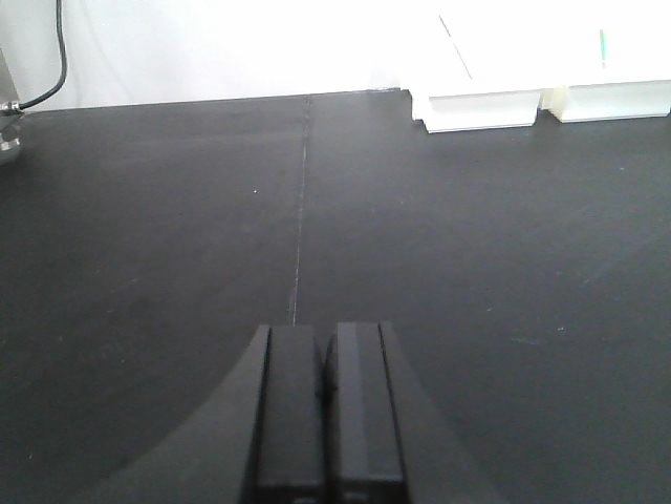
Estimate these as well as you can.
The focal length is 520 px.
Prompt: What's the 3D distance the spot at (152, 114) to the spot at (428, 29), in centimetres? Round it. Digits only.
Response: 44

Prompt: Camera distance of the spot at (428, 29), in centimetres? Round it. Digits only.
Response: 79

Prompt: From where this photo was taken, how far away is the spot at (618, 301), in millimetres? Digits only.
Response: 352

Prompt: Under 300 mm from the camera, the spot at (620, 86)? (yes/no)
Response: no

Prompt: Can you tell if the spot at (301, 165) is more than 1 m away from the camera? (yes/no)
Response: no

